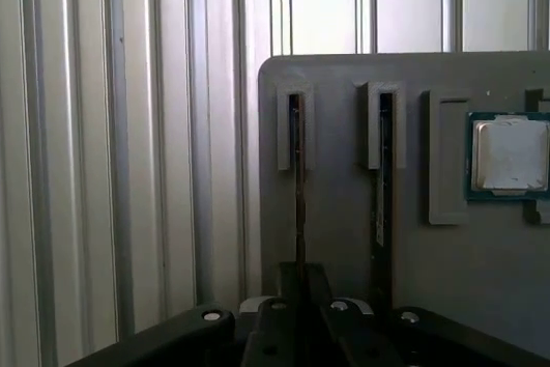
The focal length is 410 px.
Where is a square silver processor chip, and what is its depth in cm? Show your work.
Location: (511, 161)
Opposite edges: (509, 194), (512, 116)
Apparent size = √((512 - 509)² + (194 - 116)²) = 78 px
Actual size ≈ 3.3 cm
Distance = focal length · actual size / apparent size = 410 · 3.3 / 78 = 17.3 cm
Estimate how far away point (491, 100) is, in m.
0.179
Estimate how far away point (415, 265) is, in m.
0.185
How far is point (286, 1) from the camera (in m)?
0.188
